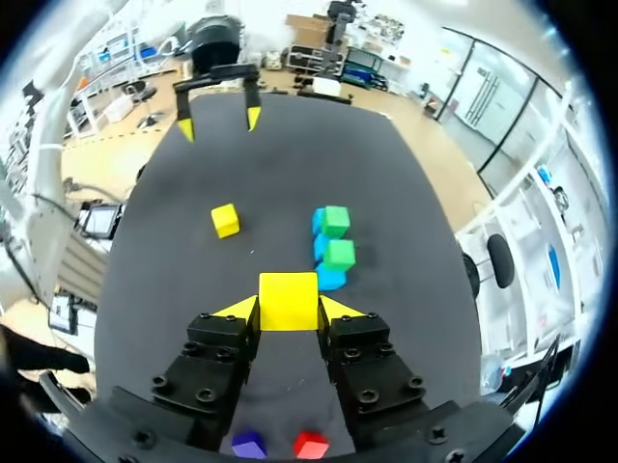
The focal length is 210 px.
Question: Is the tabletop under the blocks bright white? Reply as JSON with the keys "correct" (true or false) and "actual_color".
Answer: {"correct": false, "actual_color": "dark gray"}

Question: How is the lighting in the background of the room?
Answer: Very bright, partly overexposed

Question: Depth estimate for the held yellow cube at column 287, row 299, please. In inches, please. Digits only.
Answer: 4.2

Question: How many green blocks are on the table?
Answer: Two green blocks

